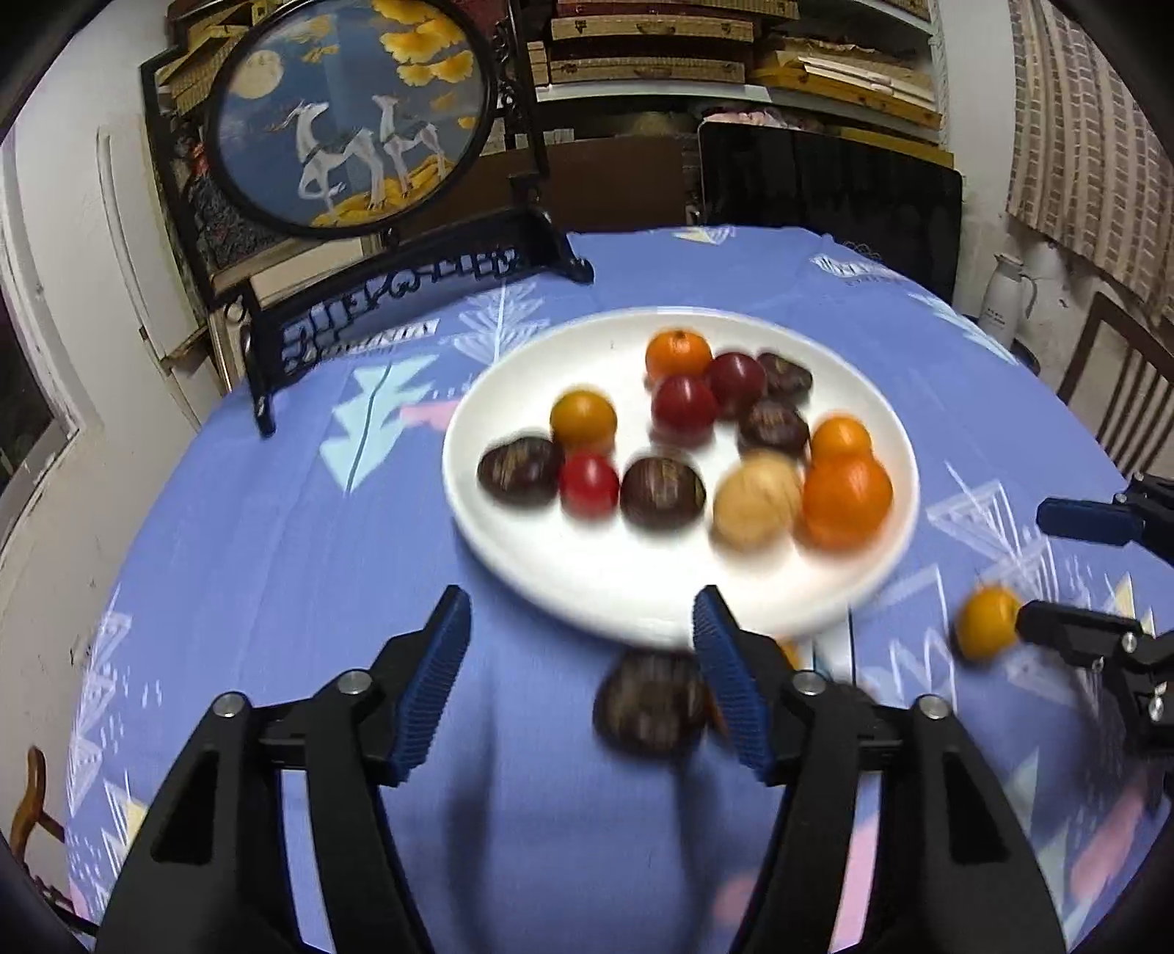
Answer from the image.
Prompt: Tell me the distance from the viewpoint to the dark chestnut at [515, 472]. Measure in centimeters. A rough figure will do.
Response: Depth: 21 centimeters.

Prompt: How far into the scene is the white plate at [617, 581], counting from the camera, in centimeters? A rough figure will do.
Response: Estimated at 19 centimeters.

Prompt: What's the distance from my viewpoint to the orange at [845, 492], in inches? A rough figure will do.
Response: 7 inches or so.

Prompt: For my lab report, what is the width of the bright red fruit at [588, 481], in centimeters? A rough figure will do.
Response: About 3 centimeters across.

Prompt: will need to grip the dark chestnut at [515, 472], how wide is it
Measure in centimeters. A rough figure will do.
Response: I'd estimate 4 centimeters.

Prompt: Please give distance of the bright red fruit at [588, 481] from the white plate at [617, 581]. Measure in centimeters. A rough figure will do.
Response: Roughly 5 centimeters.

